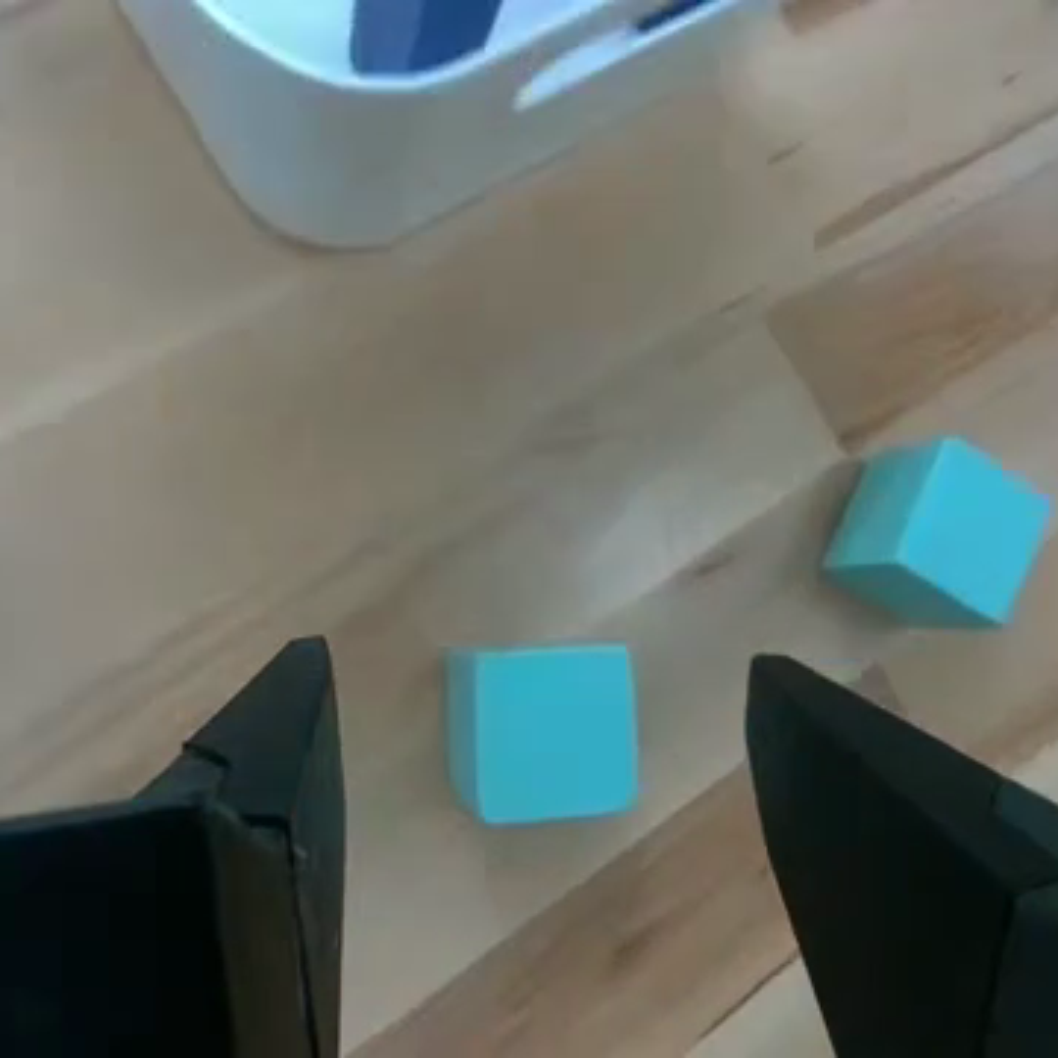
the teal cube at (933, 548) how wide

It measures about 3.9 cm.

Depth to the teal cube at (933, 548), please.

The teal cube at (933, 548) sits about 19.3 cm away.

